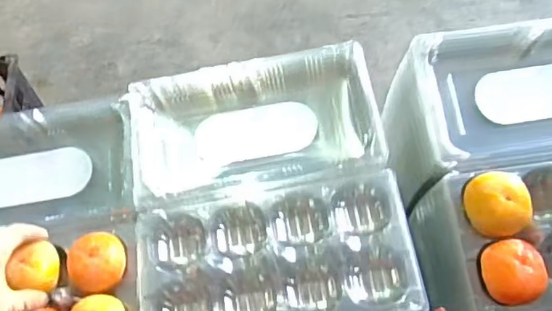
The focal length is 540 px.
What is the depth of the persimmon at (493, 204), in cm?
49.5
